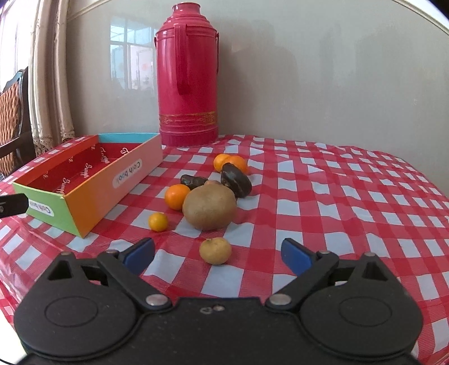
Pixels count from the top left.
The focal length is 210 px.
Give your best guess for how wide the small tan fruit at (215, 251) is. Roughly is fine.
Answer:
3 cm
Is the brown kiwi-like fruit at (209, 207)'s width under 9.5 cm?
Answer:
Yes
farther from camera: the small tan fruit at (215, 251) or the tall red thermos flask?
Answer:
The tall red thermos flask
